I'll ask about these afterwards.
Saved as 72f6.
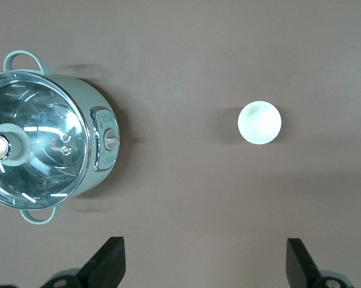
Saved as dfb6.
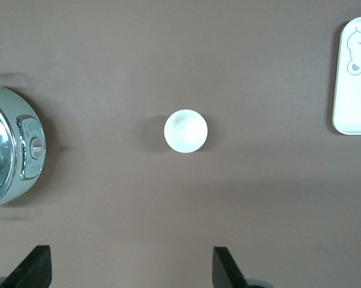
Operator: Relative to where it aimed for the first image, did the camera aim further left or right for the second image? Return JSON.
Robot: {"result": "right"}
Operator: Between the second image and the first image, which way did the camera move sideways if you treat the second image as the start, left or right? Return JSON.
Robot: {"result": "left"}
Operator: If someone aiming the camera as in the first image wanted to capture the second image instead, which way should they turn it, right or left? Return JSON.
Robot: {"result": "right"}
